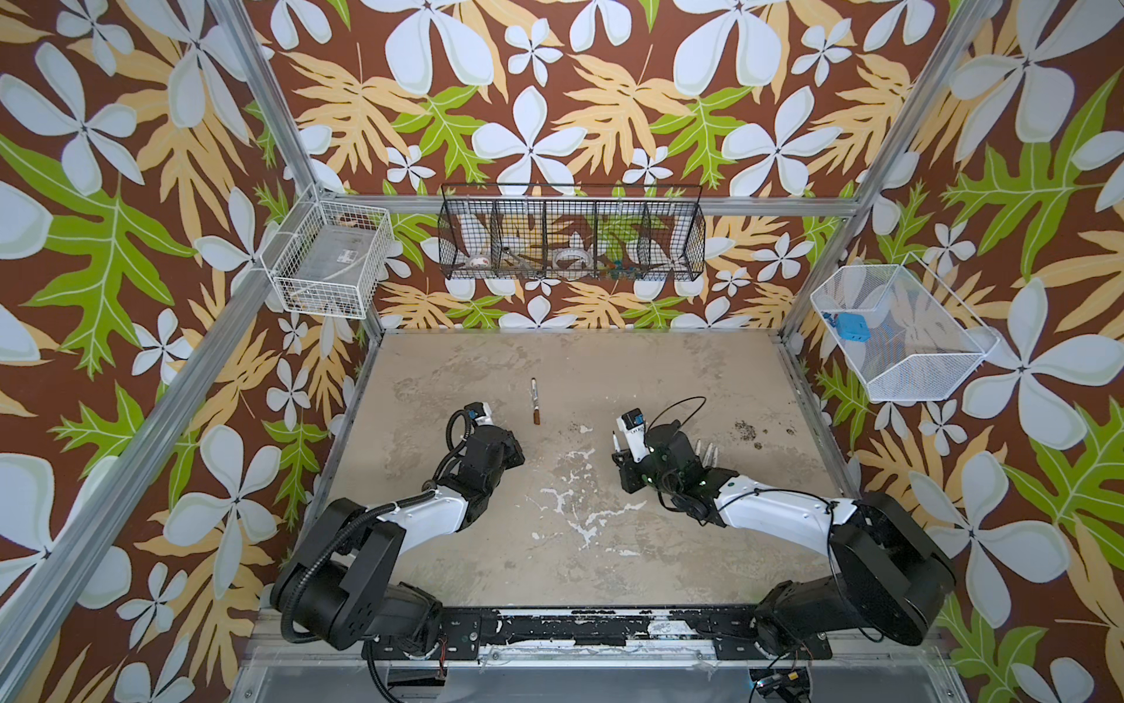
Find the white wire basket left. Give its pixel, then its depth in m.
(330, 260), 0.869 m
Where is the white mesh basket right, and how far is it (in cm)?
(923, 344), 78.7 cm
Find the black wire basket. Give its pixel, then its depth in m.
(546, 231), 0.983 m
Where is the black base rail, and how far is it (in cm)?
(673, 634), 76.7 cm
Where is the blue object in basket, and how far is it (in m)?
(852, 326), 0.873 m
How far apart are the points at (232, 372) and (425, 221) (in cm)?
50.2
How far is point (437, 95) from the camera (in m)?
0.794
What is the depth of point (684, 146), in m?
0.861
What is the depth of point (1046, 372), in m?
0.584
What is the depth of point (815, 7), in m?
0.698
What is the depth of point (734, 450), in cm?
99.6
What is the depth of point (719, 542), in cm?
86.3
